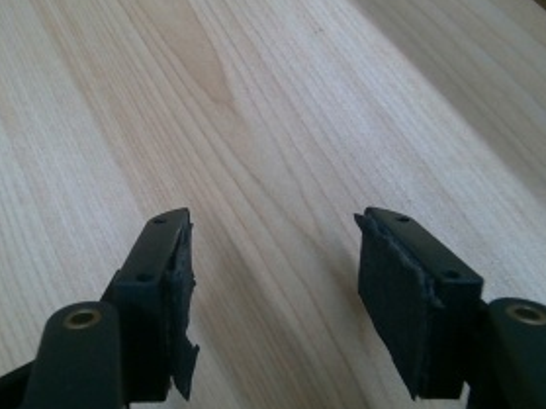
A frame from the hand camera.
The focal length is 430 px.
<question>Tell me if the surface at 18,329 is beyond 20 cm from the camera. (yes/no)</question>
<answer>No</answer>
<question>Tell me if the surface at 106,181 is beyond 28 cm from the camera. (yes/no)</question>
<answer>No</answer>
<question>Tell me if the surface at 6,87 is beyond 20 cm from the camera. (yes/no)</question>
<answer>No</answer>
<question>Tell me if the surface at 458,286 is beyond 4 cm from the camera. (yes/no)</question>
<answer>Yes</answer>
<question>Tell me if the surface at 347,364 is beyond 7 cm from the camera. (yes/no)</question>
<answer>Yes</answer>
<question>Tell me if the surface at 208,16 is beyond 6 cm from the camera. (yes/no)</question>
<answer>Yes</answer>
